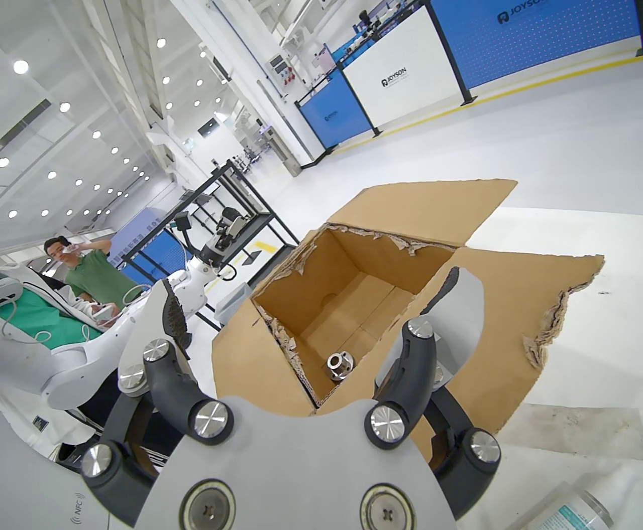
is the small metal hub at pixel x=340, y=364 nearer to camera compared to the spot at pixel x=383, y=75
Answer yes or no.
Yes.
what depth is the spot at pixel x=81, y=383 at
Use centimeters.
About 49.4 centimeters.
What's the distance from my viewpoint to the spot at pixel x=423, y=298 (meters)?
About 0.239 meters.
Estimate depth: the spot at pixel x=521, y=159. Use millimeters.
About 1363 millimeters.
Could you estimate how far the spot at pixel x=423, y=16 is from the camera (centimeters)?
About 209.3 centimeters.
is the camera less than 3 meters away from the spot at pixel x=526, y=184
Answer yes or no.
Yes.
